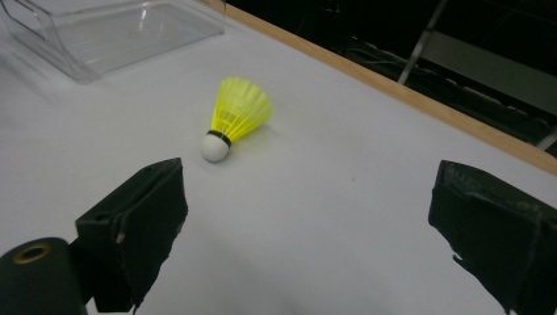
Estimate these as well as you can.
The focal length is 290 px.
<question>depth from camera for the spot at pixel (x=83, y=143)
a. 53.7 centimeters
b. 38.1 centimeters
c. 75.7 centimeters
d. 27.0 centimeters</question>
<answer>d</answer>
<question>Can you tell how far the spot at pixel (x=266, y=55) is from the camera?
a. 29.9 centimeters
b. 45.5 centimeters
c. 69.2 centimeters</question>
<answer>b</answer>
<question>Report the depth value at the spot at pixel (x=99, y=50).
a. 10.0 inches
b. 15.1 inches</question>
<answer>b</answer>
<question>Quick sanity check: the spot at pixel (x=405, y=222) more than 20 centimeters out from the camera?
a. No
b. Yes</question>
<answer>b</answer>
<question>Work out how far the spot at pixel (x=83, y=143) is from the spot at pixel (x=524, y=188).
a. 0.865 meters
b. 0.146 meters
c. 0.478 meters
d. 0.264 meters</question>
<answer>c</answer>
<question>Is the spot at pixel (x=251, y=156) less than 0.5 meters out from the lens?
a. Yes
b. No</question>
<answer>a</answer>
